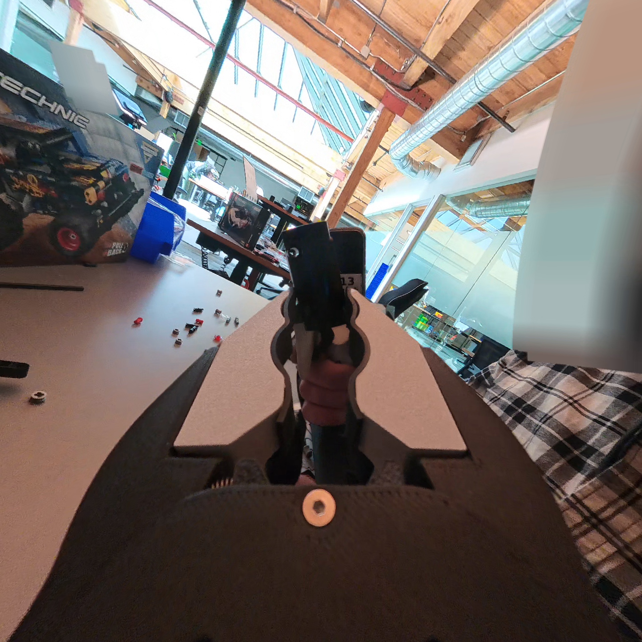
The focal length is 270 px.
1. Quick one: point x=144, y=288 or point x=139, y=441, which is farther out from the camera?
Point x=144, y=288
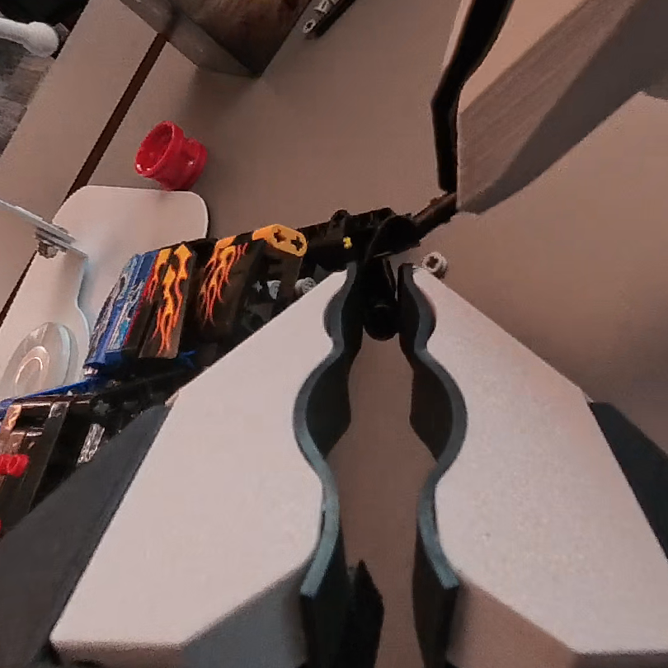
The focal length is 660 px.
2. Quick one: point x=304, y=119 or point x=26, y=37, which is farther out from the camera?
Point x=304, y=119
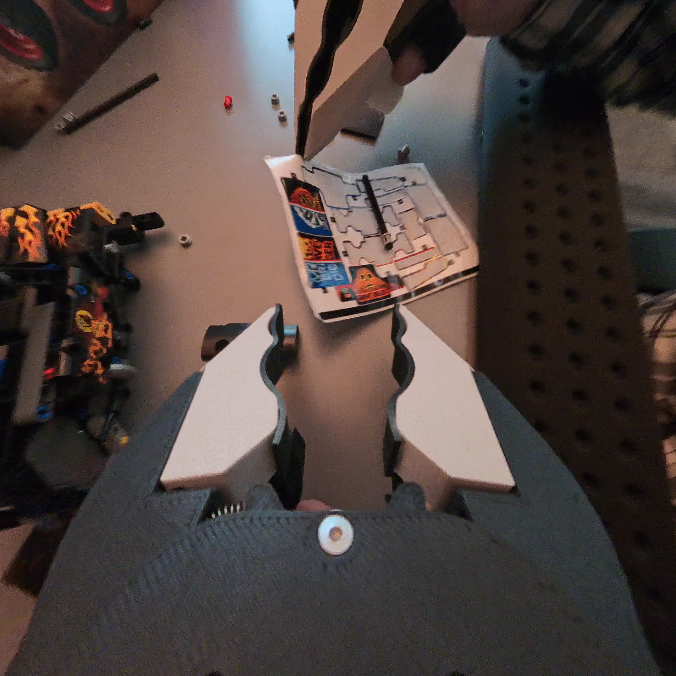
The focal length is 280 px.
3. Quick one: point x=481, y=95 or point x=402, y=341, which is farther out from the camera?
Point x=481, y=95
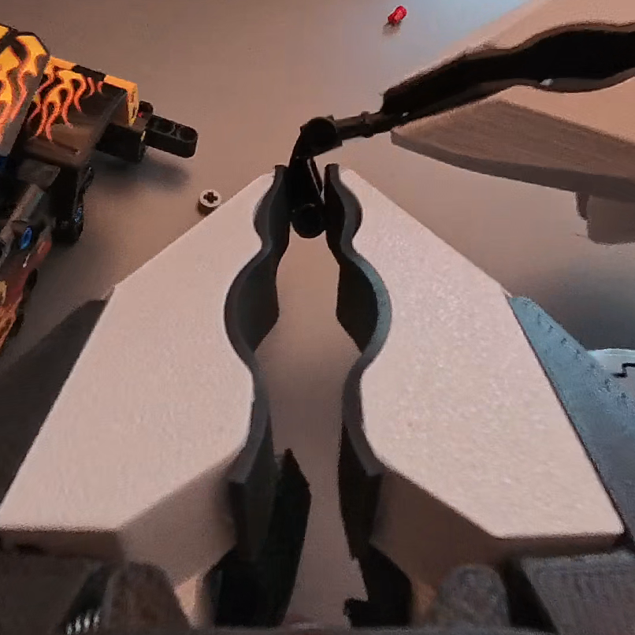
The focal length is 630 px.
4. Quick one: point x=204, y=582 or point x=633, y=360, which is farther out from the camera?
Point x=633, y=360
